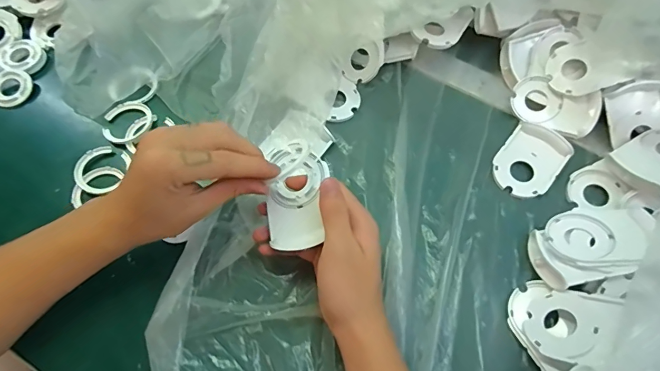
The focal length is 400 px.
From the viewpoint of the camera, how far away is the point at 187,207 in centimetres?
28.8

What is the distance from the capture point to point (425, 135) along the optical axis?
417mm

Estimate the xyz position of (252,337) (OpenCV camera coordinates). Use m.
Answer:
(-0.064, 0.125, 0.330)

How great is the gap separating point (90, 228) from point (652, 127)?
1.687 ft

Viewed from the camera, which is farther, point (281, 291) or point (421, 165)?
point (421, 165)

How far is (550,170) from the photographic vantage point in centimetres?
39.2

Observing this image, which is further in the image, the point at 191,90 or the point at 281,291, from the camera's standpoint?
the point at 191,90

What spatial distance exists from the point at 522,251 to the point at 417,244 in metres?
0.095

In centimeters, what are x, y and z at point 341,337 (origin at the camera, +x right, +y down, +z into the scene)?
(0.9, 10.8, 28.3)

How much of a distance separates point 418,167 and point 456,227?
0.071 metres

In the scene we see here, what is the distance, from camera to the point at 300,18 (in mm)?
371

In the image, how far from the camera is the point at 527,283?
1.131 ft

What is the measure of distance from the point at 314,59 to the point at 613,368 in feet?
1.095

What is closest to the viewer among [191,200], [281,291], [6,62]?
[191,200]

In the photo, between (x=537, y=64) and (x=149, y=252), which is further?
(x=537, y=64)

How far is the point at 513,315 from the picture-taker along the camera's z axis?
33.5 centimetres

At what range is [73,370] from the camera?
32.5 cm

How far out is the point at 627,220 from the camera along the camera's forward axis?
342 millimetres

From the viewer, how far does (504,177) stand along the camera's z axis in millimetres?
392

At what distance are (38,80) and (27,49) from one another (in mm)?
39

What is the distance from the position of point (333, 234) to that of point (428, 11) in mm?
275

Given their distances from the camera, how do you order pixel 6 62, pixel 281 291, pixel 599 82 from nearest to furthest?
pixel 281 291 → pixel 599 82 → pixel 6 62

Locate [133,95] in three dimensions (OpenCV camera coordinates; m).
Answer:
(-0.213, -0.098, 0.437)
